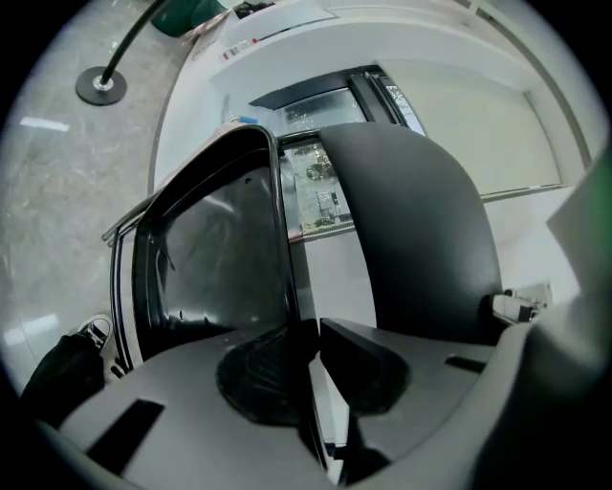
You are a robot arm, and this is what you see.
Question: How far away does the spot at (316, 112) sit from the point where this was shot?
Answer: 624 mm from the camera.

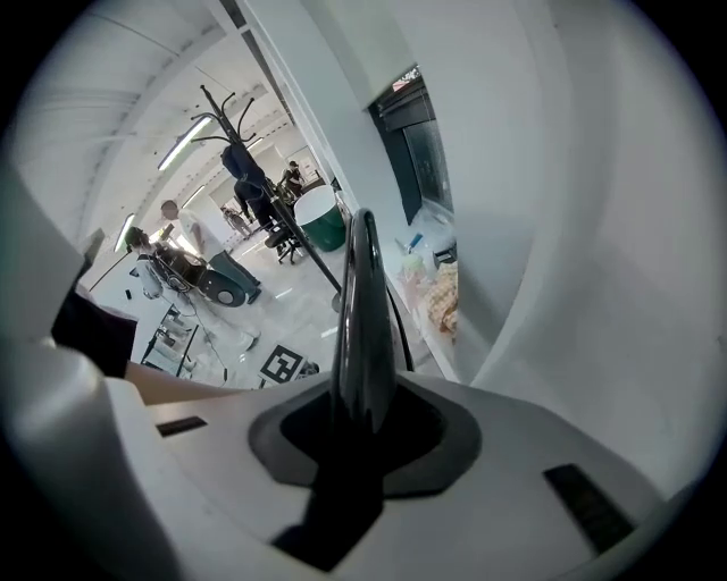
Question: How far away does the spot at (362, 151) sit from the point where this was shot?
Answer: 696 mm from the camera.

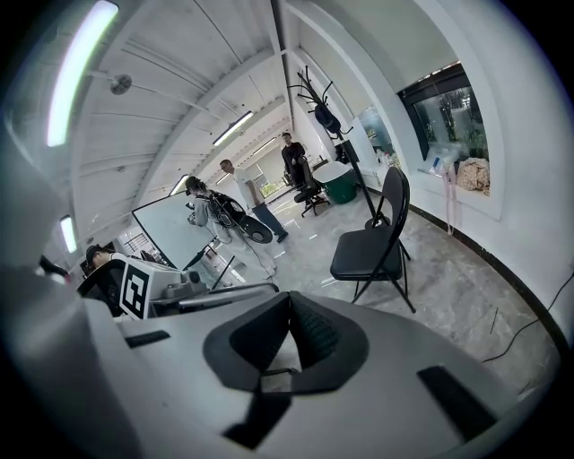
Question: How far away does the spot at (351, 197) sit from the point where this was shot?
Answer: 2310 mm from the camera.

